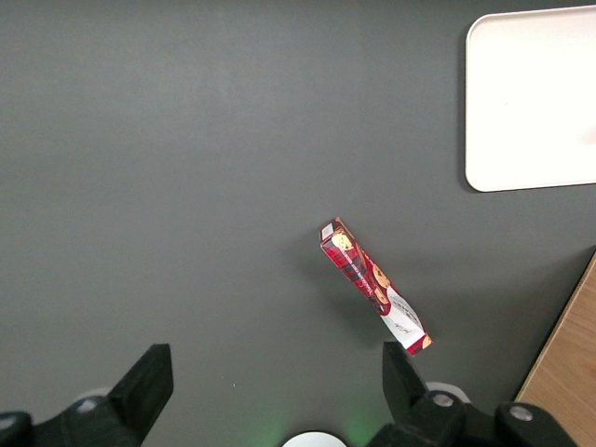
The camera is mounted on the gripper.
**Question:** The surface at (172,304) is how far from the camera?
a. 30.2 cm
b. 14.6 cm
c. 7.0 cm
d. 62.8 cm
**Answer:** d

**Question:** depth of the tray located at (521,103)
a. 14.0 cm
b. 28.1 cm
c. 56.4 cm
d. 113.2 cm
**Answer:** c

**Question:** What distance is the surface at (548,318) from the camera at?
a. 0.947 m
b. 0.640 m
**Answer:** b

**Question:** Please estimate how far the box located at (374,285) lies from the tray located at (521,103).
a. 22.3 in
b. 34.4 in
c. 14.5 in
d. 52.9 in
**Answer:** c

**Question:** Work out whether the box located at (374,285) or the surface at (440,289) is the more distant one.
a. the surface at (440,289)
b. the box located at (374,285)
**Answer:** a

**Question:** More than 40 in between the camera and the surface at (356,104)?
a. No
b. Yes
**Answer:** a

